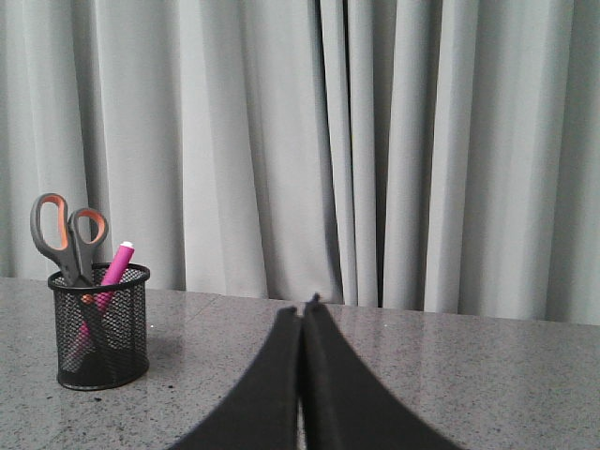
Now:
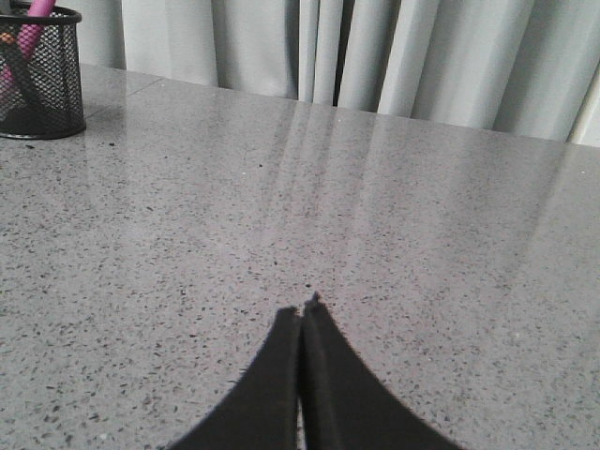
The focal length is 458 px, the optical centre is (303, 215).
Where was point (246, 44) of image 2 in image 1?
[291, 257]
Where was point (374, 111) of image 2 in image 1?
[420, 309]
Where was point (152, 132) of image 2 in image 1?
[207, 365]
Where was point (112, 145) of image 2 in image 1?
[170, 388]
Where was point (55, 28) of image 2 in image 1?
[128, 289]
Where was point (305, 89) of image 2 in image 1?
[349, 292]
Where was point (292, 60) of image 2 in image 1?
[335, 267]
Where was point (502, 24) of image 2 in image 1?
[528, 222]
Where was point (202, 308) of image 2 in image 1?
out of view
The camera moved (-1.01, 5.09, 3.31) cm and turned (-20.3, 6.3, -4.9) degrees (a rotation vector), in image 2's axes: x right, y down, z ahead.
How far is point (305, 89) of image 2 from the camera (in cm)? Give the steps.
Match in image 1: (349, 292)
Lens distortion: small
Without the rotation = (349, 292) rotated by (20.3, -6.3, 4.9) degrees = (298, 130)
Parallax in y = 130 - 89 = 41 px
Pixels from centre = 130 - 215 = -85 px
Depth = (focal length * move down - pixels from centre * move ahead) / parallax = (458 * 5.09 - (-85) * 3.31) / 41 = (2331.22 - (-281.35)) / 41 = 2612.57 / 41 = 63.7 cm
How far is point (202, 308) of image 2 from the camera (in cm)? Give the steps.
Match in image 1: out of view, so can't triangulate
Depth by eye ≈ 22.8 cm
